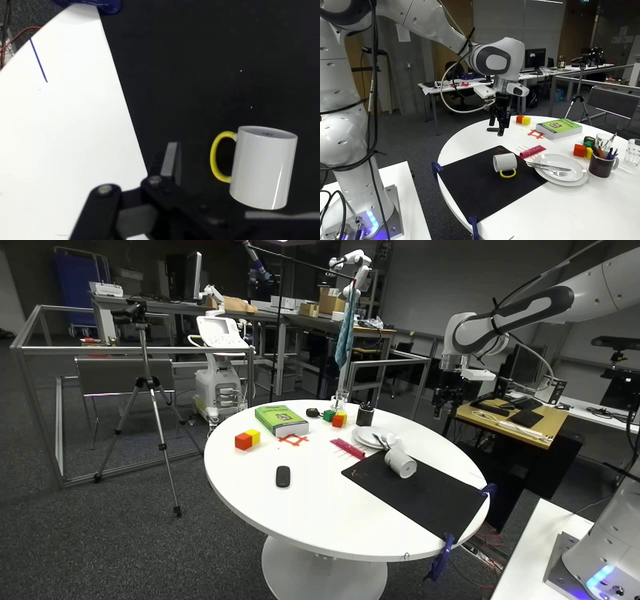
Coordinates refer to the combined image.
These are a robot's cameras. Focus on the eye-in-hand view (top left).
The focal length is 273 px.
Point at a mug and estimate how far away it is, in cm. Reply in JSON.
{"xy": [263, 167], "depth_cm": 34.9}
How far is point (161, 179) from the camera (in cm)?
11.6
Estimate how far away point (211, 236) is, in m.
0.080
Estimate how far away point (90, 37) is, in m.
0.390
